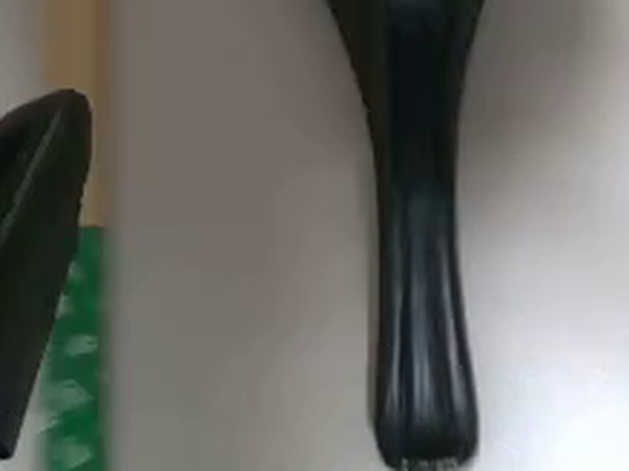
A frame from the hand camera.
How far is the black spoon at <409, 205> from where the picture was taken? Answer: 207mm
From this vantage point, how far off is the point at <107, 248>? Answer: 233mm
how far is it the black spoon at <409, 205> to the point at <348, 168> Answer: 22mm
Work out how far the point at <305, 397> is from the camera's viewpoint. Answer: 232mm
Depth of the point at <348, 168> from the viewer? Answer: 223mm
